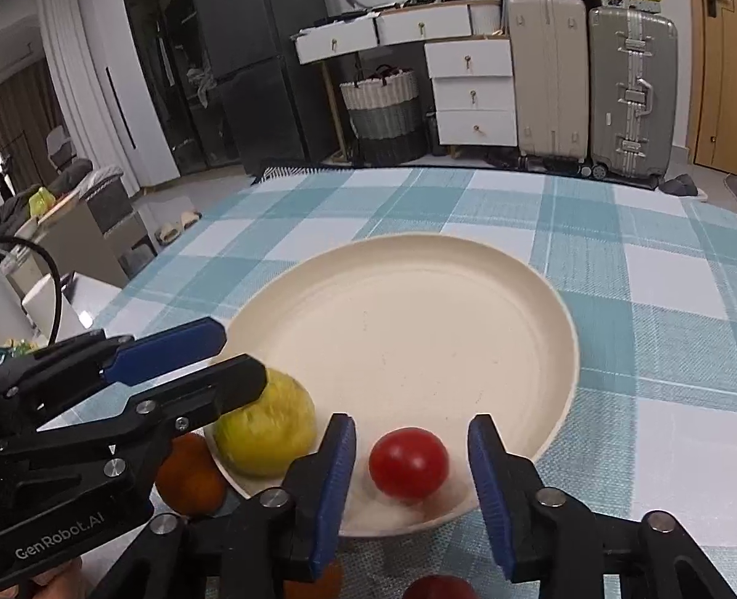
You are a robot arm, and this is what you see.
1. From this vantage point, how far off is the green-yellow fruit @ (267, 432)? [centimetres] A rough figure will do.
Maybe 14cm.
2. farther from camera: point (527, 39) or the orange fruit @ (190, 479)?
The more distant is point (527, 39).
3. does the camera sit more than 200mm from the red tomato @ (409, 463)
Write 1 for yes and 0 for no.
0
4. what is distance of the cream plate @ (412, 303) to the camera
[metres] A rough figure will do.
0.24m, roughly.
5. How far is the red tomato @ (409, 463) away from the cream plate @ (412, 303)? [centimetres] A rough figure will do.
That's roughly 12cm.
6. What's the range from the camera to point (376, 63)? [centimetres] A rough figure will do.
About 180cm from the camera.
